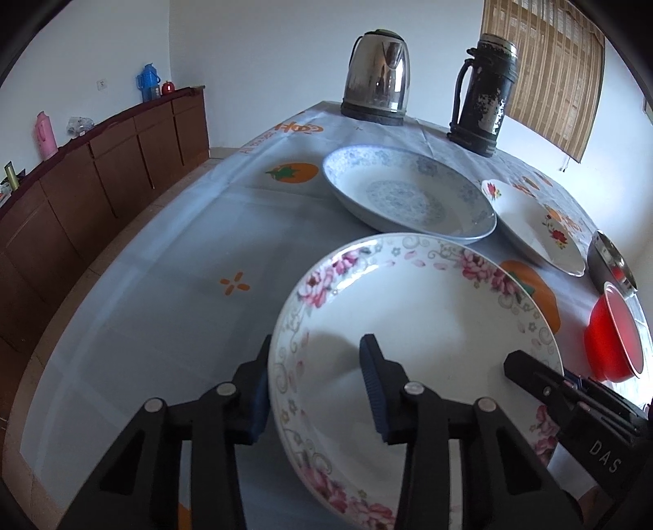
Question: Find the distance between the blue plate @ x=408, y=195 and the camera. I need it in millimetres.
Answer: 241 mm

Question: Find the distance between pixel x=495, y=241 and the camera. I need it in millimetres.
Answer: 217 mm

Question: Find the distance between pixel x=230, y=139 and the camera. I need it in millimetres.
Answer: 1983 mm

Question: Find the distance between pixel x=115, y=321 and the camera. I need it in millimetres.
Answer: 126 mm

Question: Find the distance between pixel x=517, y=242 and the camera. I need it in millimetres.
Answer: 192 mm

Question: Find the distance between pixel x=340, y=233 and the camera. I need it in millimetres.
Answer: 196 mm

